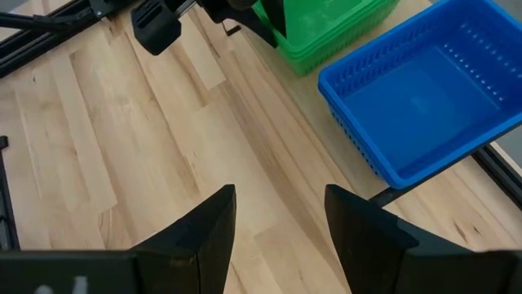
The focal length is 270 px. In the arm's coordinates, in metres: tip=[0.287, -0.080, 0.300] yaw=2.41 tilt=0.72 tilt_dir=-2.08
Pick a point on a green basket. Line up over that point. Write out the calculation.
Green basket: pixel (336, 28)
Going straight down, the gripper lands at: (304, 229)
Gap right in the picture ≈ 0.045 m
Gap up in the picture ≈ 0.173 m
Picture right, in the arm's axes = (cos(yaw), sin(yaw)) = (cos(2.41), sin(2.41)) = (-0.744, 0.668)
Picture up, in the arm's axes = (-sin(yaw), cos(yaw)) = (-0.668, -0.744)
Move = gap right * picture right + gap up * picture up = 0.045 * (-0.744, 0.668) + 0.173 * (-0.668, -0.744) = (-0.149, -0.099) m
New position = tip + move = (0.287, -0.080) + (-0.149, -0.099) = (0.138, -0.179) m
Distance to move = sqrt((-0.149)^2 + (-0.099)^2) = 0.179 m
Lined up before moving (within 0.02 m)? 0.179 >= 0.02, so no
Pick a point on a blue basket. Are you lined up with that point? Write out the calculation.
Blue basket: pixel (421, 92)
Going straight down, the gripper lands at: (304, 229)
Gap right in the picture ≈ 0.125 m
Gap up in the picture ≈ 0.121 m
Picture right, in the arm's axes = (cos(yaw), sin(yaw)) = (cos(2.41), sin(2.41)) = (-0.744, 0.668)
Picture up, in the arm's axes = (-sin(yaw), cos(yaw)) = (-0.668, -0.744)
Move = gap right * picture right + gap up * picture up = 0.125 * (-0.744, 0.668) + 0.121 * (-0.668, -0.744) = (-0.174, -0.007) m
New position = tip + move = (0.287, -0.080) + (-0.174, -0.007) = (0.113, -0.087) m
Distance to move = sqrt((-0.174)^2 + (-0.007)^2) = 0.174 m
Lined up (within 0.02 m)? 0.174 >= 0.02, so no
